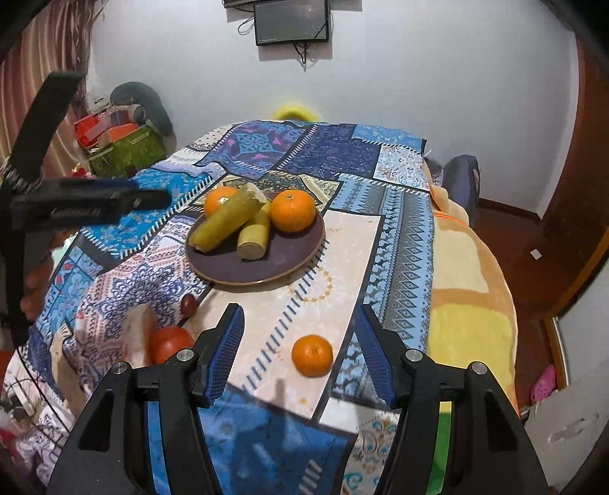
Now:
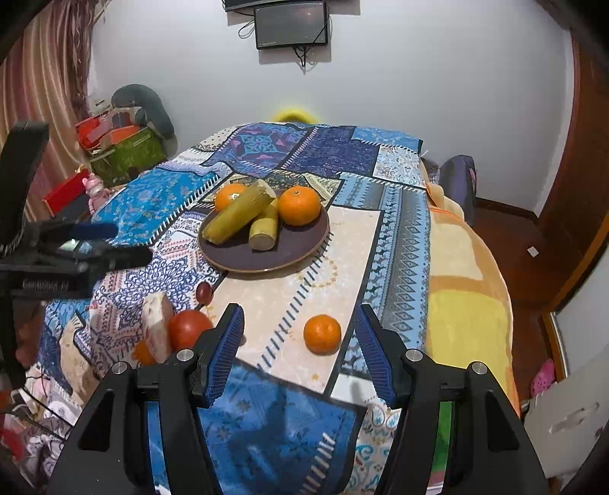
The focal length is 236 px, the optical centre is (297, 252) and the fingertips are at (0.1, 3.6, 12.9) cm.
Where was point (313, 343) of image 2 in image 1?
[302, 365]
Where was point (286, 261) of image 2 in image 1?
[276, 272]
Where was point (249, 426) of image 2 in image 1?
[231, 450]
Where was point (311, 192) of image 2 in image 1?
[305, 196]
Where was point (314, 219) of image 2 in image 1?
[308, 225]
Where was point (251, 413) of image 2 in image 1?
[235, 436]
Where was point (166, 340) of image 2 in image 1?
[145, 358]
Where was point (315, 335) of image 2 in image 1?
[304, 357]
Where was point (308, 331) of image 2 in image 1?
[297, 353]
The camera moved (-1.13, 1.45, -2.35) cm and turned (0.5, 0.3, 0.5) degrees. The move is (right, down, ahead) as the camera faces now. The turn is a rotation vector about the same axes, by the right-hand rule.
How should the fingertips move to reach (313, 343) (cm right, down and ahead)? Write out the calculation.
Match in image 1: (302, 365)
Lens distortion: too large to triangulate
Depth by eye ≈ 21.0 cm
Right of the camera ≈ 1.5 cm
Down from the camera ≈ 8.5 cm
Offset = (right, down, depth) - fingertips = (1.5, 8.5, 21.0) - (0.1, 3.6, 12.9) = (1.4, 4.9, 8.1) cm
Between the fingers? no
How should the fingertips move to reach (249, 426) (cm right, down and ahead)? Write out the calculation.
Match in image 1: (231, 450)
Lens distortion: too large to triangulate
Depth by eye ≈ 15.7 cm
Right of the camera ≈ -4.1 cm
Down from the camera ≈ 14.8 cm
Offset = (right, down, depth) - fingertips = (-4.1, 14.8, 15.7) - (0.1, 3.6, 12.9) = (-4.2, 11.2, 2.8) cm
Between the fingers? no
